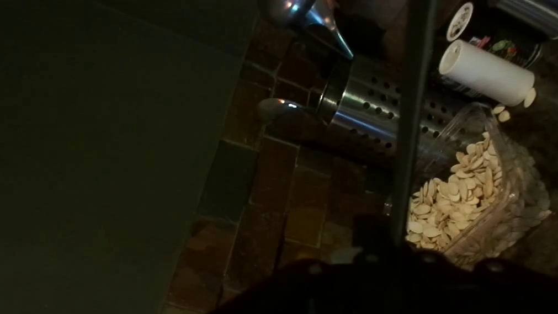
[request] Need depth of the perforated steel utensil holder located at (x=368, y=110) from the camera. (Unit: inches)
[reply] 17.7 inches
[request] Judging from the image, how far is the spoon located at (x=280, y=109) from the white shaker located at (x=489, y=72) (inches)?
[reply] 8.7 inches
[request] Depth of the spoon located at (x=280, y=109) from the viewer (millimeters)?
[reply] 444 millimeters
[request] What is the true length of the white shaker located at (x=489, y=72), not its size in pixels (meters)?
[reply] 0.098 meters
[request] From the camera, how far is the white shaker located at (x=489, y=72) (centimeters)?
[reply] 42.1 centimeters
